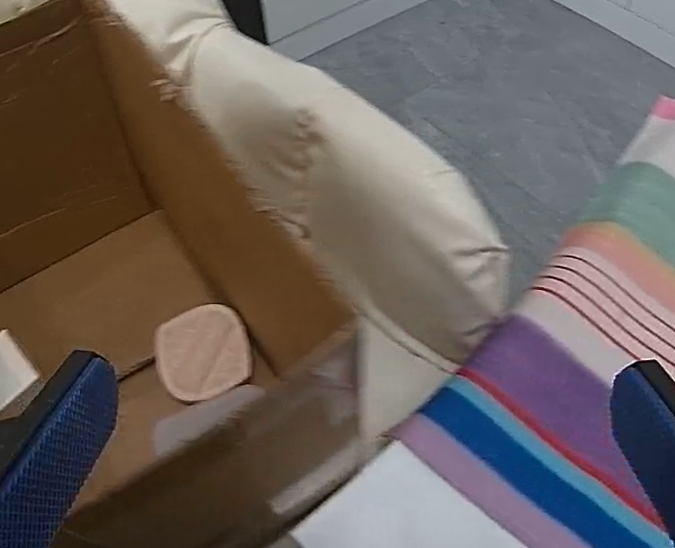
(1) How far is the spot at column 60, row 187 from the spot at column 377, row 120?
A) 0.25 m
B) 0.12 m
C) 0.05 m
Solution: A) 0.25 m
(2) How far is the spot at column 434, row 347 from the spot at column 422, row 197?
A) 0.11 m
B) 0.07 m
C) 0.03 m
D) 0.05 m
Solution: A) 0.11 m
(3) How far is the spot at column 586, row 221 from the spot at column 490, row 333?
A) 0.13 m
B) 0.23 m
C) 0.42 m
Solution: A) 0.13 m
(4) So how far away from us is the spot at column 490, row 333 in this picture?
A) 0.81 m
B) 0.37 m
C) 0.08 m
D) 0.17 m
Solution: B) 0.37 m
